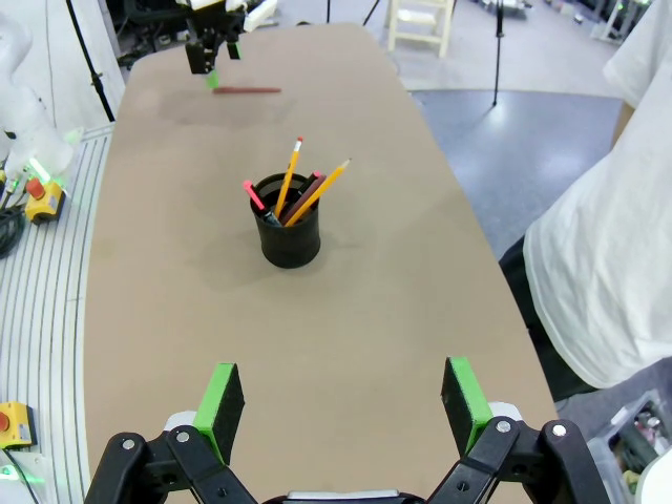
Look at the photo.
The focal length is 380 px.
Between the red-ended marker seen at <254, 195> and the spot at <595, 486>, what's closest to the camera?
The spot at <595, 486>
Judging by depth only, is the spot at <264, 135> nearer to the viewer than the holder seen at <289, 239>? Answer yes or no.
No
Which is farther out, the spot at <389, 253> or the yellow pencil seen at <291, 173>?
The spot at <389, 253>
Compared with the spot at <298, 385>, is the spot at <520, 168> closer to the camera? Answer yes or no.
No
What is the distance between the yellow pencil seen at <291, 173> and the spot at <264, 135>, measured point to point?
24.6 cm
